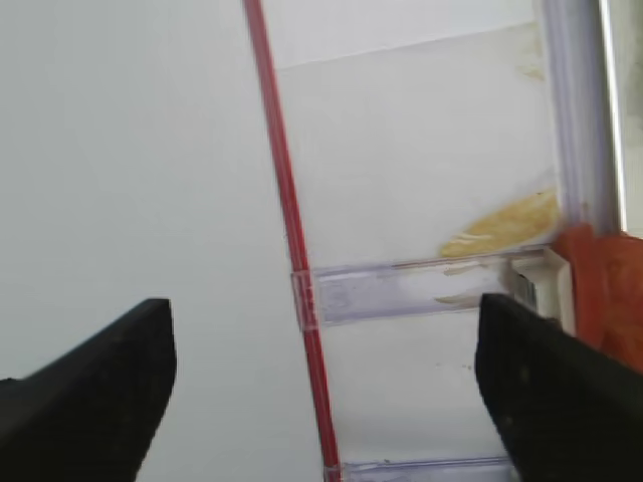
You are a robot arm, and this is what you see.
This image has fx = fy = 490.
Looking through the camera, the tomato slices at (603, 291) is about 244 mm away.
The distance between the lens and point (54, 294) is 333 mm.
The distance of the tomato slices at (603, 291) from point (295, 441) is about 213 mm.
